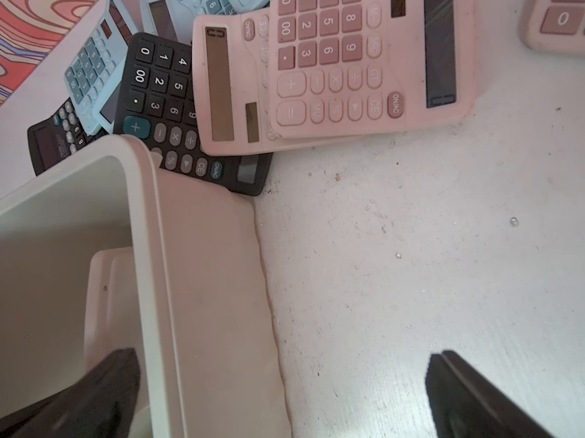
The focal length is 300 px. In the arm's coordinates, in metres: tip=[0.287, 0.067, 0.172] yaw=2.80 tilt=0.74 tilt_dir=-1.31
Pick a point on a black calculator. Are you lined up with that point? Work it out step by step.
Black calculator: pixel (155, 116)
Where the gripper would land if lowered straight down: (384, 290)
Gap right in the picture ≈ -0.192 m
Gap up in the picture ≈ 0.144 m
Picture right, in the arm's axes = (cos(yaw), sin(yaw)) = (cos(2.80), sin(2.80)) = (-0.942, 0.335)
Picture up, in the arm's axes = (-sin(yaw), cos(yaw)) = (-0.335, -0.942)
Move = gap right · picture right + gap up · picture up = -0.192 · (-0.942, 0.335) + 0.144 · (-0.335, -0.942) = (0.133, -0.200) m
Goal = tip + move = (0.287, 0.067) + (0.133, -0.200) = (0.420, -0.133) m
Length of the move = √(0.133² + (-0.200)²) = 0.240 m
Lined up (within 0.02 m)? 0.240 ≥ 0.02, so no
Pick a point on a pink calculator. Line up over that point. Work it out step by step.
Pink calculator: pixel (373, 32)
Where the gripper would land if lowered straight down: (384, 290)
Gap right in the picture ≈ 0.005 m (measured parallel to the ground, though from here the point appears left of the landing spot)
Gap up in the picture ≈ 0.180 m
Picture right, in the arm's axes = (cos(yaw), sin(yaw)) = (cos(2.80), sin(2.80)) = (-0.942, 0.335)
Picture up, in the arm's axes = (-sin(yaw), cos(yaw)) = (-0.335, -0.942)
Move = gap right · picture right + gap up · picture up = 0.005 · (-0.942, 0.335) + 0.180 · (-0.335, -0.942) = (-0.065, -0.168) m
Goal = tip + move = (0.287, 0.067) + (-0.065, -0.168) = (0.222, -0.101) m
Length of the move = √((-0.065)² + (-0.168)²) = 0.180 m
Lined up before the move (within 0.02 m)? 0.180 ≥ 0.02, so no
